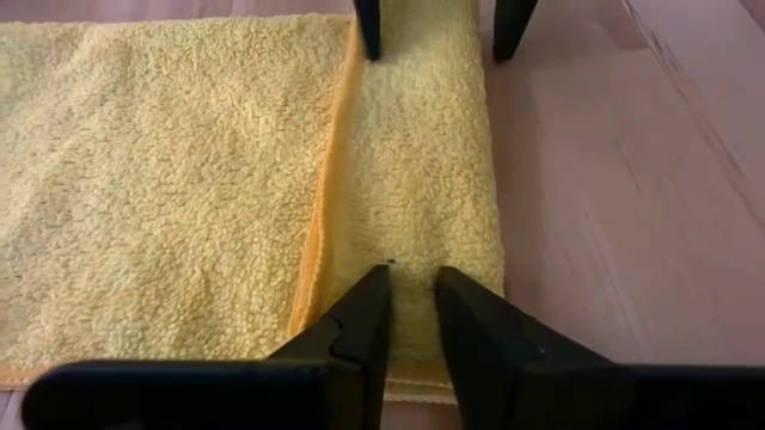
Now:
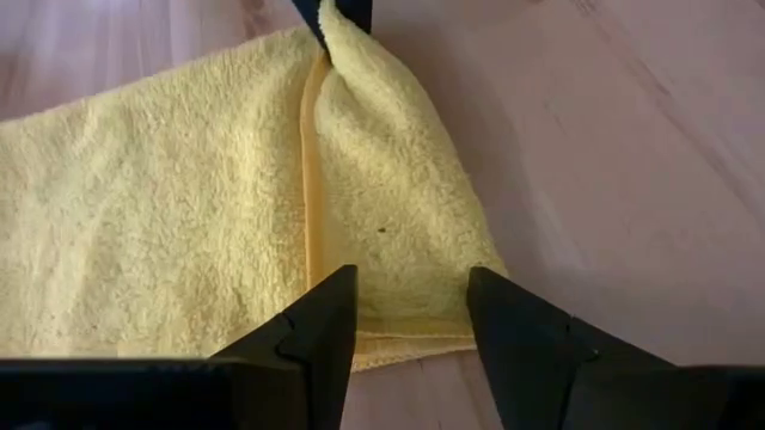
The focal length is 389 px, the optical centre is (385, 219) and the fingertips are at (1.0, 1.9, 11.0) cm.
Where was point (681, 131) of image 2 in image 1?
[746, 198]
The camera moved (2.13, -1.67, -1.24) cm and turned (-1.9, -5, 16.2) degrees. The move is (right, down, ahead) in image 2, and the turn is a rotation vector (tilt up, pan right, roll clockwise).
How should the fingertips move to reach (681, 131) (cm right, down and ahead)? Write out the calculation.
Same point in image 1: (746, 198)
Lens distortion: small
With the camera's turn undone = (746, 198) rotated by (1.9, 5, -16.2) degrees = (793, 68)
Parallax in x = 793 - 681 = 112 px
Pixels from centre = 793 - 385 = 408 px
Depth = (focal length * move right - pixels from centre * move ahead) / parallax = (389 * 2.13 - 408 * (-1.24)) / 112 = (828.57 - (-505.92)) / 112 = 1334.49 / 112 = 11.9 cm
Right of the camera: about 9.2 cm
Down from the camera: about -2.7 cm
From the fingertips = (right, down, depth) - fingertips = (9.2, -2.7, 11.9) - (1.0, 1.9, 11.0) = (8.2, -4.6, 0.9) cm
Between the fingers? no
